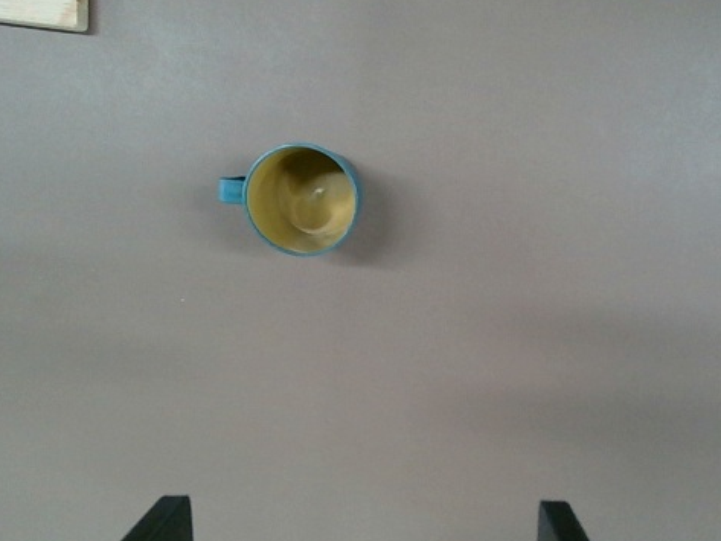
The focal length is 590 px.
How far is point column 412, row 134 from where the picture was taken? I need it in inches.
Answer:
~20.1 inches.
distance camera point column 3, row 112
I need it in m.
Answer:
~0.540 meters.
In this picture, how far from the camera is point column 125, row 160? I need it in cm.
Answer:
~53.8 centimeters.
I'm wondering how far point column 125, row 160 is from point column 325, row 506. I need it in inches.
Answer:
~14.8 inches.
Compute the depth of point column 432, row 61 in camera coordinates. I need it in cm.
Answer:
~50.0 centimeters.
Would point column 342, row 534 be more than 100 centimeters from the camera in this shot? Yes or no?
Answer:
No.
